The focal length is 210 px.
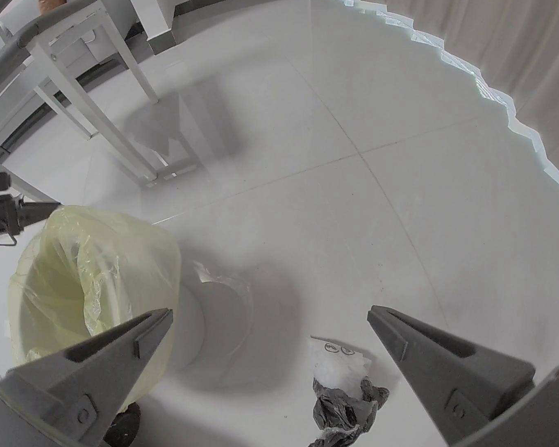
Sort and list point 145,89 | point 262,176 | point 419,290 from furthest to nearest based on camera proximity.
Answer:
point 145,89 > point 262,176 > point 419,290

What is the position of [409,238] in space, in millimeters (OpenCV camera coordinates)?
(257, 32, 387)

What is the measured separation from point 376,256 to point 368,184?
154 mm

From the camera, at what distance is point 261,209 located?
440mm

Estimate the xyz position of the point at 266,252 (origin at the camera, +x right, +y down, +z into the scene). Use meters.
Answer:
(-0.025, 0.057, 0.408)

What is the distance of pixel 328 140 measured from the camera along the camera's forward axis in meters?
0.487

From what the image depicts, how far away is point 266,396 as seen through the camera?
31.7 cm

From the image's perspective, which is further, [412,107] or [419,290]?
[412,107]

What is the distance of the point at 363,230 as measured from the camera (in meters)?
0.403

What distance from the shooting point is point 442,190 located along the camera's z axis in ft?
1.355

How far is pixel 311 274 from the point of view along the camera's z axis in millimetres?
386

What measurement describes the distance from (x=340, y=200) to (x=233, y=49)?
0.810m

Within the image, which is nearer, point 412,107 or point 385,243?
point 385,243

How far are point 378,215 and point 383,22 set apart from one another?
43.29 inches

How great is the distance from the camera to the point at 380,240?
393mm

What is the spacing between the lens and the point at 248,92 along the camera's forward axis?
58.7cm

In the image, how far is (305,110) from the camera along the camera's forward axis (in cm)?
53.2

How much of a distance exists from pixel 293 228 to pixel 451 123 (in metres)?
0.559

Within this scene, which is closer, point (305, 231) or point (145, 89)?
point (305, 231)

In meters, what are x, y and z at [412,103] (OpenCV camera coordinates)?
(0.402, -0.348, 0.515)

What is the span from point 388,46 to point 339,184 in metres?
0.734

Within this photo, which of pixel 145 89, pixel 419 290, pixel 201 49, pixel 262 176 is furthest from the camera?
pixel 201 49

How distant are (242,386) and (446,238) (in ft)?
1.586
